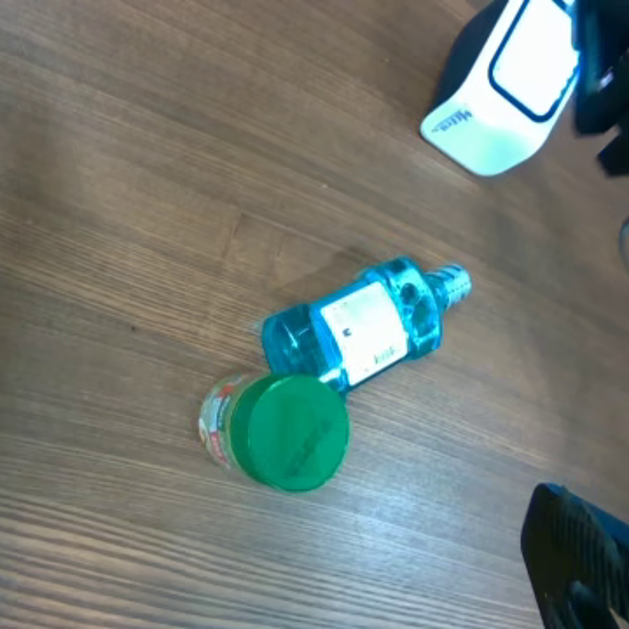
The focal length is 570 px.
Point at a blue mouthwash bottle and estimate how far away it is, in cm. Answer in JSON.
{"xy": [336, 339], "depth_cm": 38.8}
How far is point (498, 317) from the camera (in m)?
0.496
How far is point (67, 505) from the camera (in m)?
0.344
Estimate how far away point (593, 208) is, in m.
0.557
